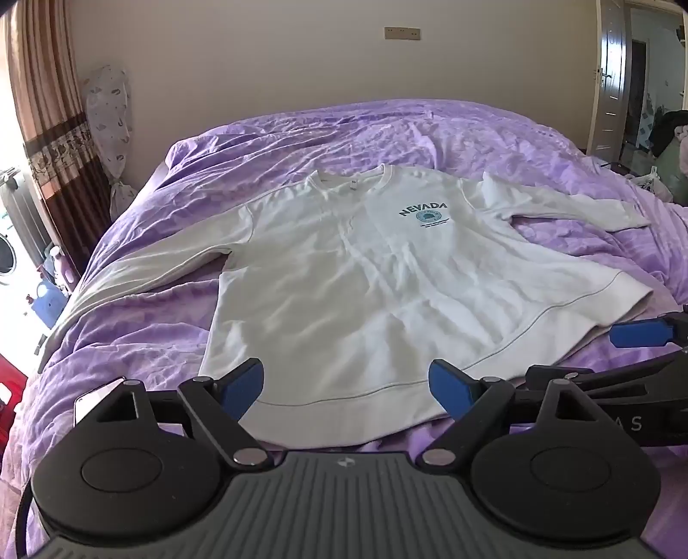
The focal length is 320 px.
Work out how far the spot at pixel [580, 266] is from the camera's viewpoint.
12.5 inches.

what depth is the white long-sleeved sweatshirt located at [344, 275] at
18.0 inches.

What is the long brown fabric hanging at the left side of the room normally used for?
It is a curtain, used to cover a window and block light.

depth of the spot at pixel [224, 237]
21.8 inches.

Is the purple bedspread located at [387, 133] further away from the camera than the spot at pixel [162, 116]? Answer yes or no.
No.

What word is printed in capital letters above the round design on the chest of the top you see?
Nevada

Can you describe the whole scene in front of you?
I'm looking at a bed with a purple cover, and a white long-sleeved top is spread out on it. My black gripper with blue pads is in the foreground, and part of another black device with a blue pad is at the right edge. Behind the bed is a plain wall, with a brown curtain on the left and an open door on the right.

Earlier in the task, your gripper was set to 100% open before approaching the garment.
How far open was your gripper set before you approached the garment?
100% open

